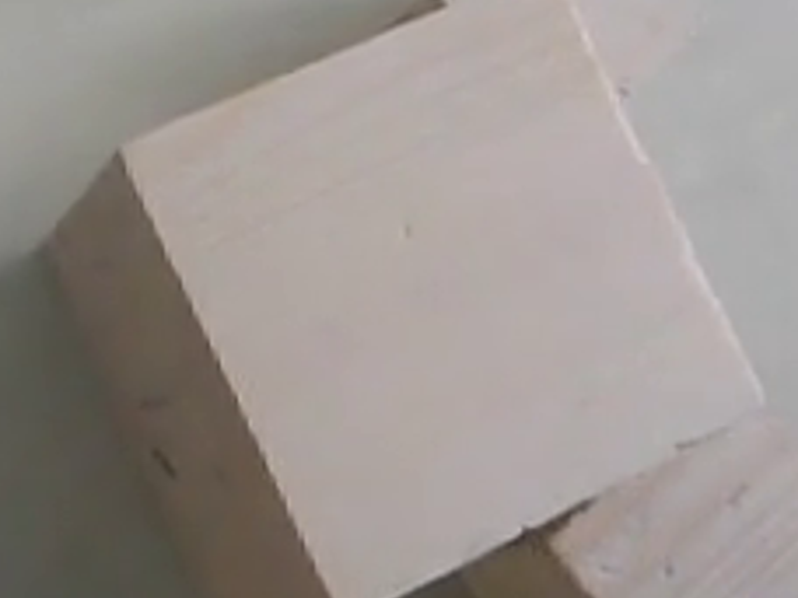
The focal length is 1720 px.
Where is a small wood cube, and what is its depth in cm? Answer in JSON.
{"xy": [397, 312], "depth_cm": 25.8}
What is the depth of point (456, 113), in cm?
26.6
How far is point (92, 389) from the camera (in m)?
0.324
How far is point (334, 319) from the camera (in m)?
0.256
